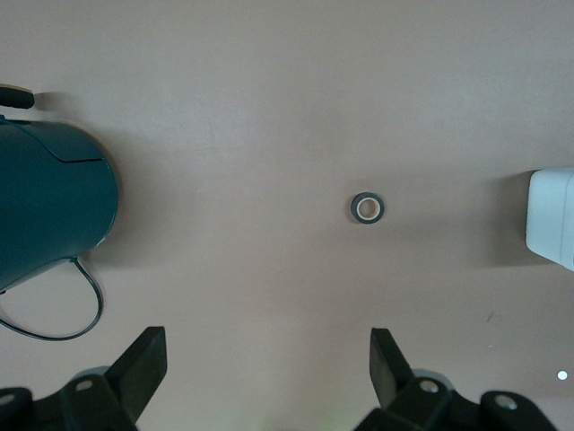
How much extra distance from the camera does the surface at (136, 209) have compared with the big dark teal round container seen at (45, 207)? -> About 175 millimeters further away.
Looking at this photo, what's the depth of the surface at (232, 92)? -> Somewhere near 562 millimeters.
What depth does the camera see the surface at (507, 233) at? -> I'd say 598 millimeters.
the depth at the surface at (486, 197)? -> Depth: 587 millimeters.
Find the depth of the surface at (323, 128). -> Looks like 570 millimeters.
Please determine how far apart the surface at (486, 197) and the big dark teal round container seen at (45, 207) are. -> Around 658 millimeters.
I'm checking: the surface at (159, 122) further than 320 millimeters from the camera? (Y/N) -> Y.
